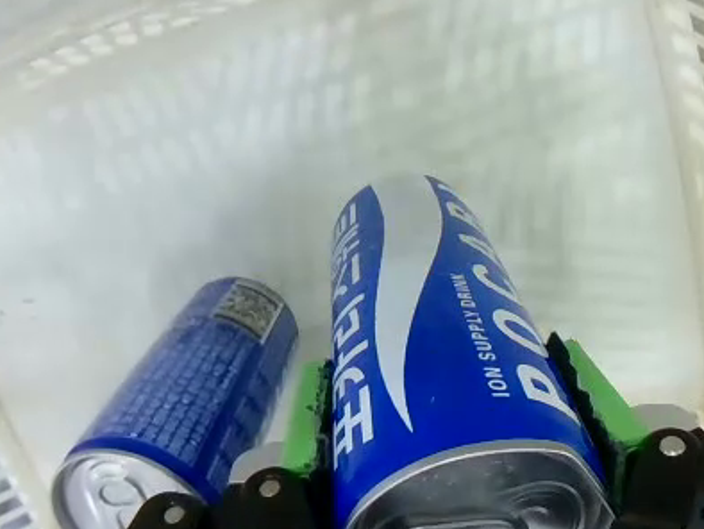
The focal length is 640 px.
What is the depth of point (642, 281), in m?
0.28
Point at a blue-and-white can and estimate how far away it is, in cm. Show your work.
Pixel: (436, 320)
Opposite edges: (331, 409), (557, 371)
Span in the image = sqrt((557 - 331)^2 + (409 - 371)^2) = 229 px
True span: about 4.6 cm
Distance = focal length * true span / span in the image = 640 * 4.6 / 229 = 12.9 cm
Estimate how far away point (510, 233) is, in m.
0.27
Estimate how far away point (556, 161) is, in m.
0.26
